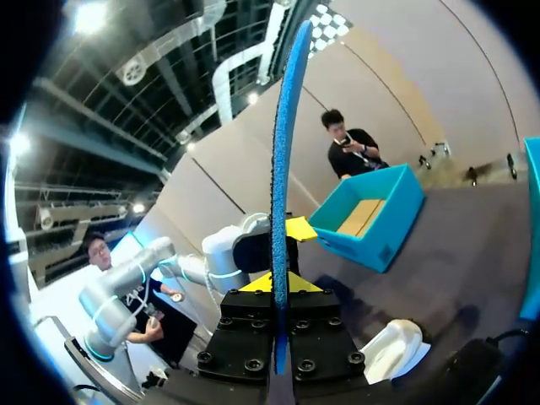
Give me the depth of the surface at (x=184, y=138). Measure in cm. 509.4 centimetres.
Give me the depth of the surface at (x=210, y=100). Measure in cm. 482.4 centimetres.
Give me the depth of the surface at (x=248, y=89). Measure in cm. 507.4 centimetres.
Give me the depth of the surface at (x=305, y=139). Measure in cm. 182.0 centimetres.
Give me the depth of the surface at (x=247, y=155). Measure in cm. 173.7 centimetres.
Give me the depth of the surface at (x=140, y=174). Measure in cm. 468.2 centimetres.
